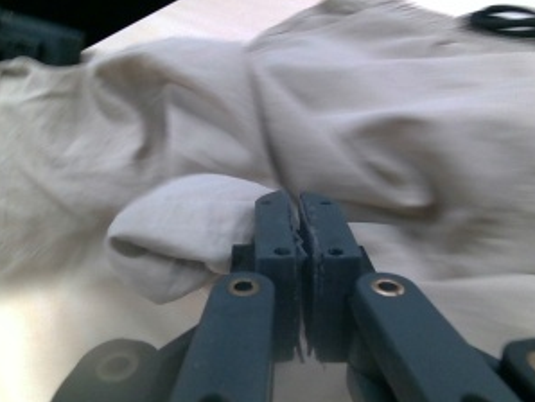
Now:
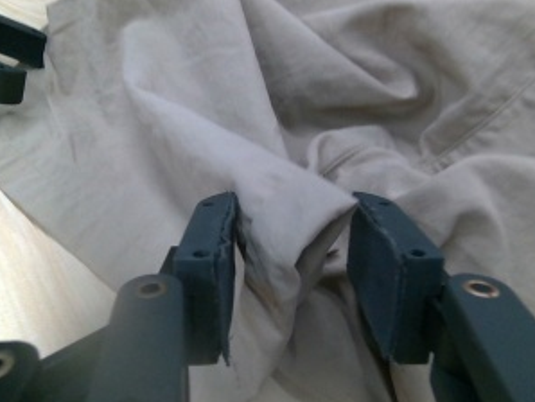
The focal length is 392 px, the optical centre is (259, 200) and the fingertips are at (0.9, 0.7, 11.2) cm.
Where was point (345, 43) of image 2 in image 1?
[360, 148]
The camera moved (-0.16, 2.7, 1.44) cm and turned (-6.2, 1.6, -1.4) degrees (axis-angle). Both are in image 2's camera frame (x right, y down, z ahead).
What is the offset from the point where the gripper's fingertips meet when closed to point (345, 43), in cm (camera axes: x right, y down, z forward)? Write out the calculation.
In image 1: (360, 148)
Lens distortion: small
With the camera's turn undone = (360, 148) rotated by (6.2, -1.6, 1.4) degrees = (352, 107)
Parallax in y = 107 − 43 = 64 px
Pixels from centre = 107 − 200 = -93 px
Depth = (focal length × move down − pixels from centre × move ahead) ÷ parallax = (392 × 2.7 − (-93) × 1.44) ÷ 64 = (1058.4 − (-133.92)) ÷ 64 = 1192.32 ÷ 64 = 18.6 cm
Right of the camera = (x − centre x) × depth ÷ focal length = (345 − 259) × 18.6 ÷ 392 = 4.1 cm
Down from the camera = (y − centre y) × depth ÷ focal length = (43 − 200) × 18.6 ÷ 392 = -7.4 cm
Offset = (right, down, depth) − fingertips = (4.1, -7.4, 18.6) − (0.9, 0.7, 11.2) = (3.2, -8.1, 7.4) cm
Between the fingers? no
